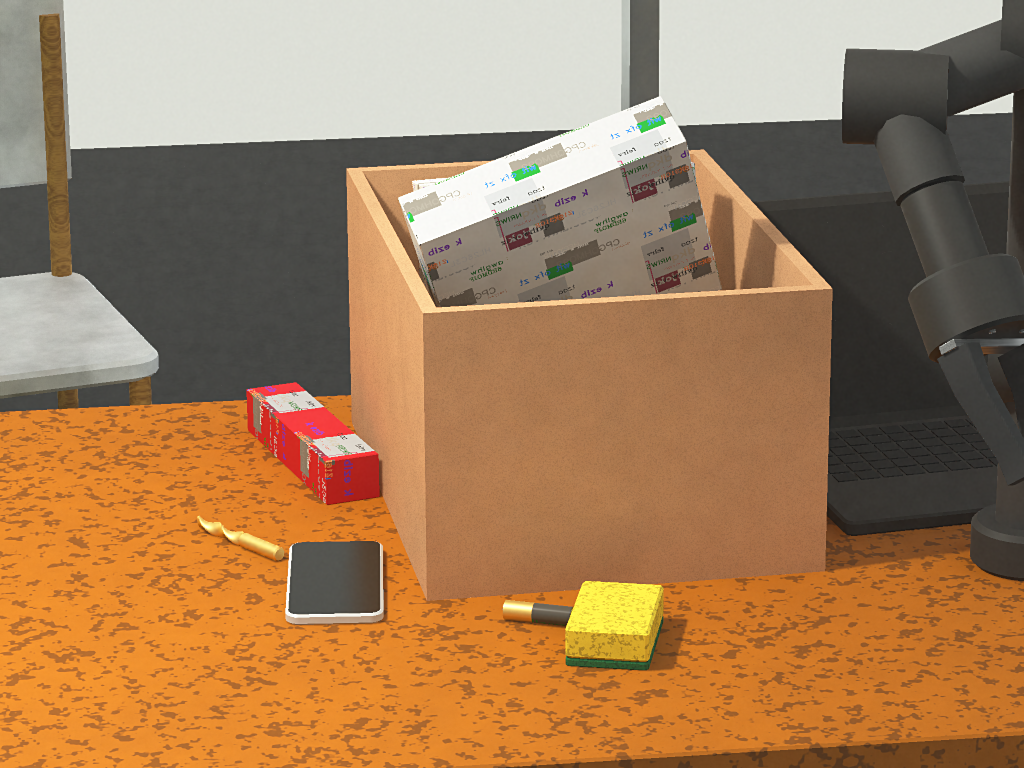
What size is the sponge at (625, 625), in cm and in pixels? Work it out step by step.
Actual size ≈ 6.7 cm
Edge pixels: (568, 622), (660, 628)
Size in pixels = sqrt((660 - 568)^2 + (628 - 622)^2) = 92 px
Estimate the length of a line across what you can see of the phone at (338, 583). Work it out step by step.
Actual size ≈ 7.0 cm
Edge pixels: (287, 583), (382, 583)
Size in pixels = 382 - 287 = 95 px
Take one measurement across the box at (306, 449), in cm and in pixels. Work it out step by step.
Actual size ≈ 5.6 cm
Edge pixels: (289, 469), (335, 417)
Size in pixels = sqrt((335 - 289)^2 + (469 - 417)^2) = 69 px
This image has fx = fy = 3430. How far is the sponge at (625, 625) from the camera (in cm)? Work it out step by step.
Depth = focal length * actual size / size in pixels = 3430 * 6.7 / 92 = 249.8 cm
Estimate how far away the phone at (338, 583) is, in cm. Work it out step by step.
Depth = focal length * actual size / size in pixels = 3430 * 7.0 / 95 = 252.7 cm
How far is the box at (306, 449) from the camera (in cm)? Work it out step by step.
Depth = focal length * actual size / size in pixels = 3430 * 5.6 / 69 = 278.4 cm
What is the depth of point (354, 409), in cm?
284.7
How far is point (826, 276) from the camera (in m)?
2.812
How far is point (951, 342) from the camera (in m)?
2.232
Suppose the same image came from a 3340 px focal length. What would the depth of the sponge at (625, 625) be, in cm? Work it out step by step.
Depth = focal length * actual size / size in pixels = 3340 * 6.7 / 92 = 243.2 cm
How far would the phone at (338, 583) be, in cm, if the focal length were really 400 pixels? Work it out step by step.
Depth = focal length * actual size / size in pixels = 400 * 7.0 / 95 = 29.5 cm
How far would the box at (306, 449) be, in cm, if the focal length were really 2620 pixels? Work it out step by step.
Depth = focal length * actual size / size in pixels = 2620 * 5.6 / 69 = 212.6 cm
